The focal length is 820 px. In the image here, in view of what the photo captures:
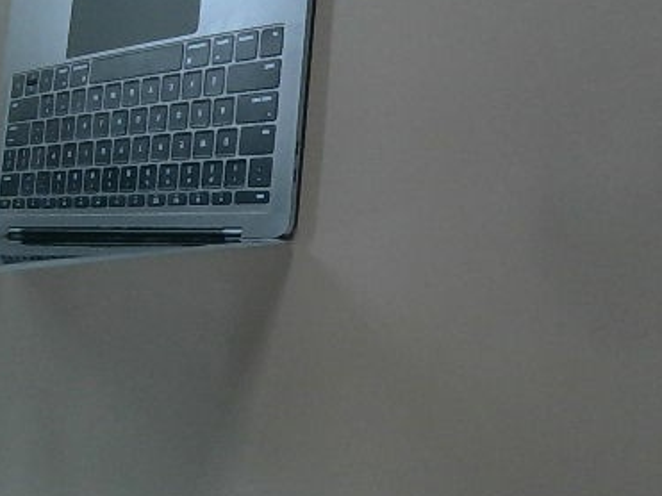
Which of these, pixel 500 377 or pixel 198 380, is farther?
pixel 198 380

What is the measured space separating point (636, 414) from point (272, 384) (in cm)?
19.7

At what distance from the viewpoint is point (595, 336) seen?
0.34 m

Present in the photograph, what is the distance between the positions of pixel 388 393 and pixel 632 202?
0.15 m

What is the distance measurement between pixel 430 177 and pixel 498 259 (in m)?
0.06

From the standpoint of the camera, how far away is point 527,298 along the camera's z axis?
0.36 meters

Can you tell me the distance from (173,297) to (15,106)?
0.747 feet

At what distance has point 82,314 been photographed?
56.0cm

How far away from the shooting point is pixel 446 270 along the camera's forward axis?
385 millimetres

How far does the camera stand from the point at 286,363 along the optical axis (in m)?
0.44

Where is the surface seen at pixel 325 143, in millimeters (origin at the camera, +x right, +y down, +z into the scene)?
(-3, -56, 441)

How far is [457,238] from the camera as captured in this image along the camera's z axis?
0.38 m

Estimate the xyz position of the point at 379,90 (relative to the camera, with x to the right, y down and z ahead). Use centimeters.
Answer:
(2.5, -8.1, 42.2)

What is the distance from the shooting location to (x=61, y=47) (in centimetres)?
59.5

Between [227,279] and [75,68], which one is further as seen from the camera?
[75,68]

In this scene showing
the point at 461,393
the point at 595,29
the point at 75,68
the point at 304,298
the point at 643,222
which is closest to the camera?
the point at 643,222

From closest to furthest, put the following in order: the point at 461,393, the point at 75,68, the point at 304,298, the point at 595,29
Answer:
the point at 595,29 < the point at 461,393 < the point at 304,298 < the point at 75,68

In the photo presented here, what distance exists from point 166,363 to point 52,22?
0.27m

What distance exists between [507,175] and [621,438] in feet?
0.40

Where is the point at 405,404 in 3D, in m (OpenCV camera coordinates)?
(0.036, 0.074, 0.393)

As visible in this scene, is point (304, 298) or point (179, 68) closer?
point (304, 298)

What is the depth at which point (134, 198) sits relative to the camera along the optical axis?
0.52m

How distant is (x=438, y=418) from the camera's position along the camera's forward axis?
0.38 meters
